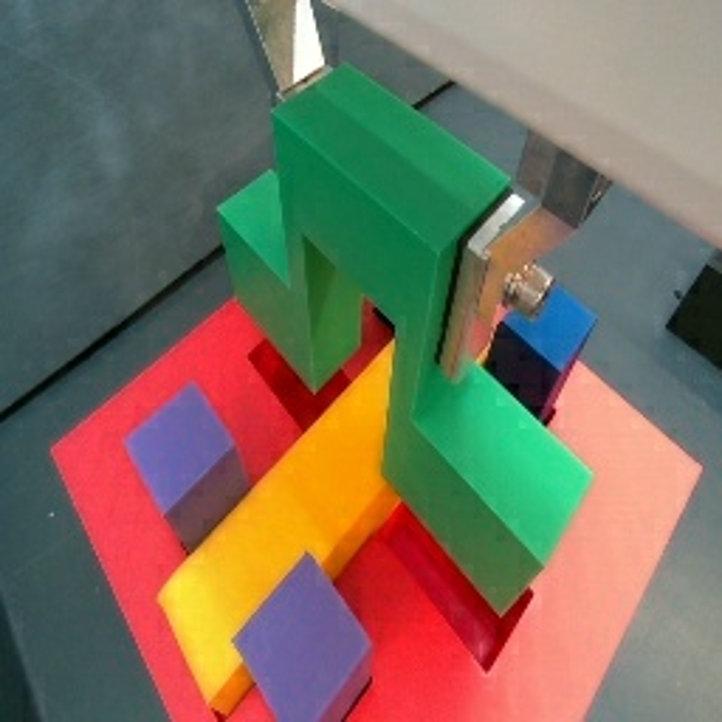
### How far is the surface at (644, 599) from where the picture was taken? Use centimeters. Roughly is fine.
Approximately 24 centimeters.

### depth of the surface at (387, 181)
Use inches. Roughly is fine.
Roughly 4 inches from the viewpoint.

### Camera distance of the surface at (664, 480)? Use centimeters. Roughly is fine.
Approximately 21 centimeters.

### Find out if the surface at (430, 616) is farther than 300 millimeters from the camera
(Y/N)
N

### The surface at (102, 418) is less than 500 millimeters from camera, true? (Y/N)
Y

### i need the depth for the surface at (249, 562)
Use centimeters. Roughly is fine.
Close to 17 centimeters.

